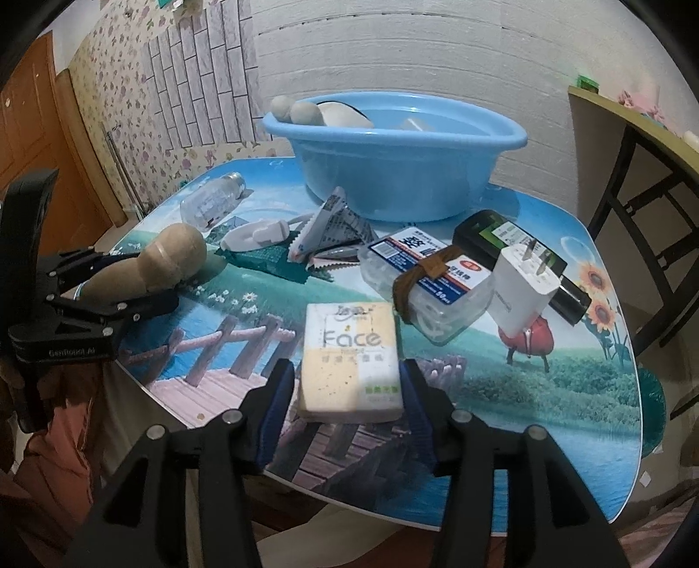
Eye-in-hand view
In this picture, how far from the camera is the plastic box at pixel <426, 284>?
Roughly 13.9 centimeters
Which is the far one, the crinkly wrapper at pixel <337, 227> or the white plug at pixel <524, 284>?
The crinkly wrapper
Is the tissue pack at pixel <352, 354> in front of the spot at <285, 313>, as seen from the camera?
Yes
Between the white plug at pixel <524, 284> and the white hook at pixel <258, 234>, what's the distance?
Roughly 18.2 centimeters
